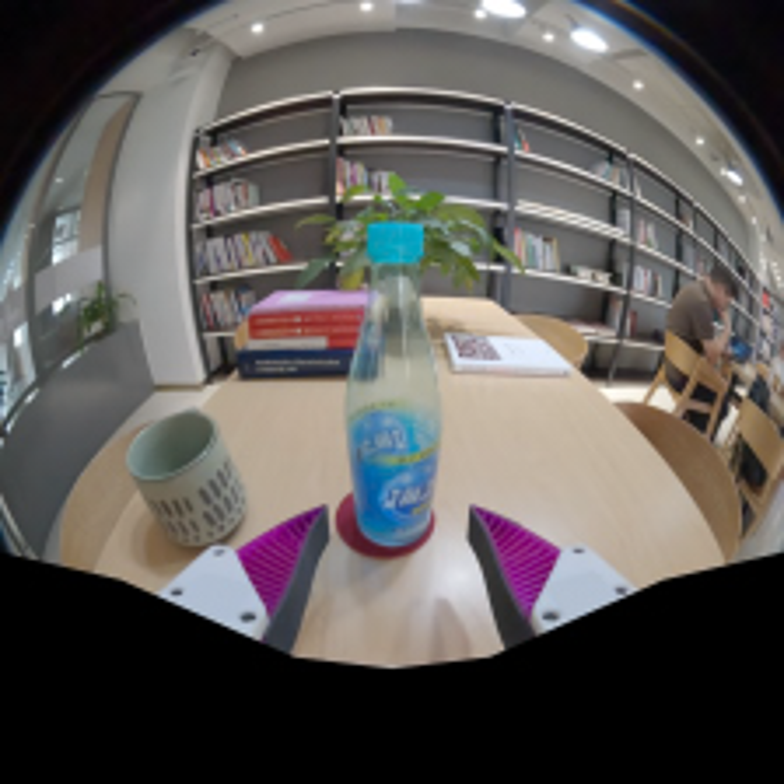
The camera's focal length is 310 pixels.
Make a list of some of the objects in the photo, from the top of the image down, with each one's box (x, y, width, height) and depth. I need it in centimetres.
1. green potted plant: [298, 175, 227, 115], 57.1 cm
2. plastic bottle: [346, 224, 95, 326], 16.6 cm
3. book: [266, 234, 28, 28], 183.7 cm
4. book: [542, 238, 18, 35], 175.6 cm
5. book: [252, 290, 119, 28], 49.4 cm
6. book: [256, 308, 108, 21], 47.2 cm
7. wooden chair: [514, 315, 74, 53], 95.9 cm
8. book: [248, 322, 112, 21], 48.2 cm
9. book: [444, 332, 126, 46], 55.2 cm
10. book: [234, 346, 120, 32], 48.8 cm
11. green ceramic cup: [126, 410, 119, 136], 24.7 cm
12. red round coaster: [336, 494, 98, 66], 23.6 cm

